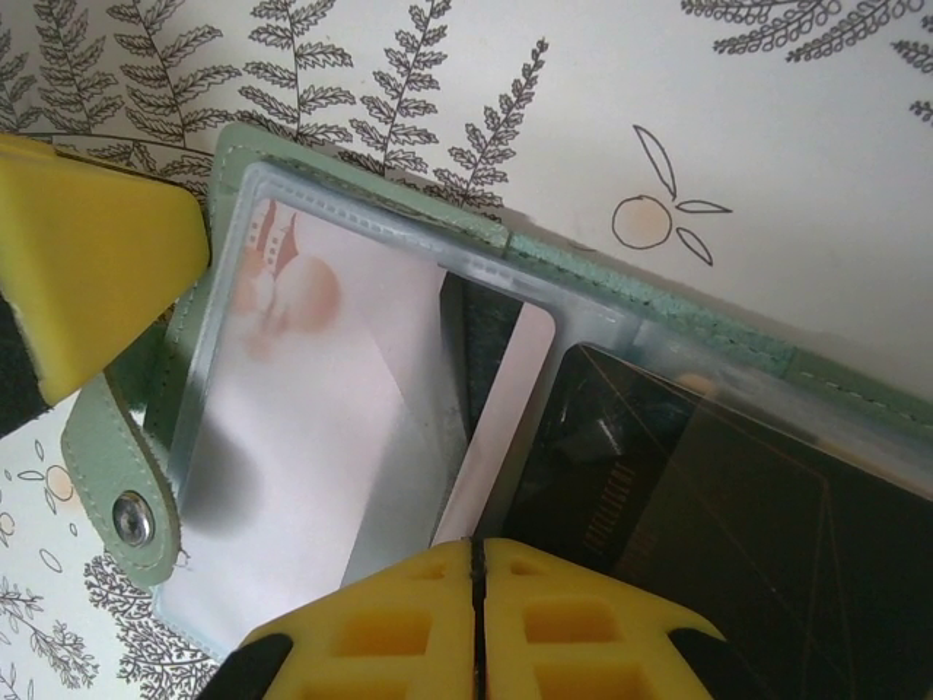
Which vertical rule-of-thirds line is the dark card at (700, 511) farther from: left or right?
Left
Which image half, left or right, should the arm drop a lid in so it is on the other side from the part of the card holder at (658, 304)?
Left
